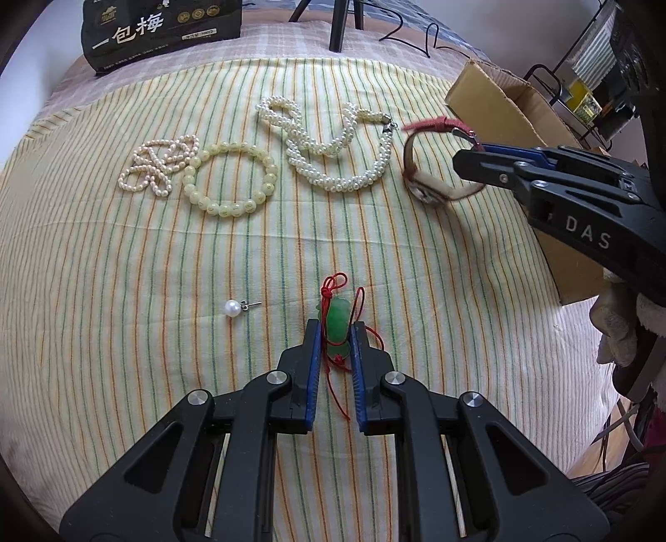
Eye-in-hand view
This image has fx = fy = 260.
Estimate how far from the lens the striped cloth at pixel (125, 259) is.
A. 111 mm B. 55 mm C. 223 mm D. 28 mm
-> A
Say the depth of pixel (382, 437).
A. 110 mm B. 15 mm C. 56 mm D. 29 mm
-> A
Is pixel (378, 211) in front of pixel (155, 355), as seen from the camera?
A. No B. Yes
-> A
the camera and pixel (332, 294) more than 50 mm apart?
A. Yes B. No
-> A
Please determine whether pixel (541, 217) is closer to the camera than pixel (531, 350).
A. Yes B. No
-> A
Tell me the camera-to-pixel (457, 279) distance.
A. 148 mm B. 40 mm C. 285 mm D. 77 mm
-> A
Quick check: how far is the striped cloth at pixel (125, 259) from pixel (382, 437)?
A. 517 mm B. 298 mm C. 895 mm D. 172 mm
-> D
